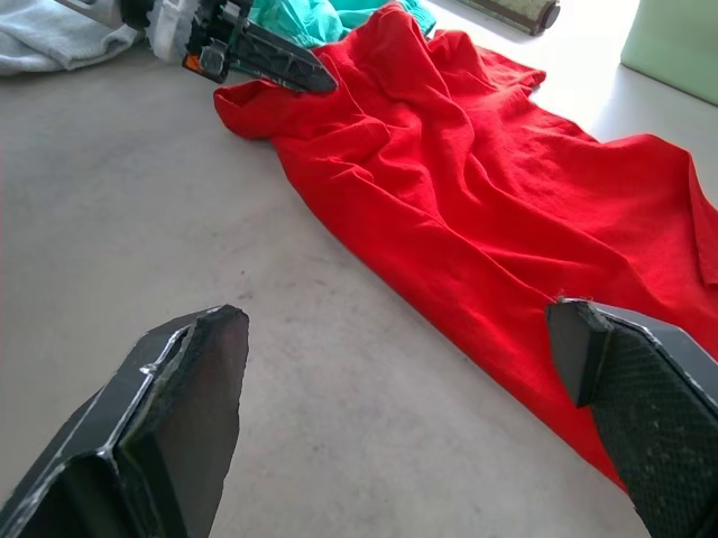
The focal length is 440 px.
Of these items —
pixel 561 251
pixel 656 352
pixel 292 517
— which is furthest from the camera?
pixel 561 251

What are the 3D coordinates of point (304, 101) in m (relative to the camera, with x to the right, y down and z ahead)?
(-0.038, -0.117, 0.307)

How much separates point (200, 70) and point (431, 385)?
0.836 ft

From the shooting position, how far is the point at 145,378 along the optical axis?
0.066 meters

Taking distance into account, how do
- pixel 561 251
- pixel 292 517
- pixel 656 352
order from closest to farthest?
pixel 656 352 → pixel 292 517 → pixel 561 251

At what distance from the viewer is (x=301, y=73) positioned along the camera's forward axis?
300 mm

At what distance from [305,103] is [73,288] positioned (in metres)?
0.187

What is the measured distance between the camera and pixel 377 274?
0.819 feet

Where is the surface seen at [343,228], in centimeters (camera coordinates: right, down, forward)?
(-0.9, -2.4, 26.5)

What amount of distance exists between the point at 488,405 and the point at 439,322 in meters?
0.050

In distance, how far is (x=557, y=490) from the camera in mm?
175

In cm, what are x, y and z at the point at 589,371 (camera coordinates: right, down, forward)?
(4.3, 2.0, 8.2)

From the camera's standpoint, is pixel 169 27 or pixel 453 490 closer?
pixel 453 490

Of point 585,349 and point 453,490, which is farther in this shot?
point 453,490

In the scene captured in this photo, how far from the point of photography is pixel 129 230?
0.252 meters

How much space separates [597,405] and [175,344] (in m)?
0.078

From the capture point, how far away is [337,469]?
0.588 ft

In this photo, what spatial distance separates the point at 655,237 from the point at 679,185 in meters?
0.050

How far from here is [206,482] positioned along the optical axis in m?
0.071

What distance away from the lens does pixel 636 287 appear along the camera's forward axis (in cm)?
23.3

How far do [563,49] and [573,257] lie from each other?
327 mm

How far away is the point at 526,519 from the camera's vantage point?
0.554ft

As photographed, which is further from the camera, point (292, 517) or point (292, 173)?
point (292, 173)
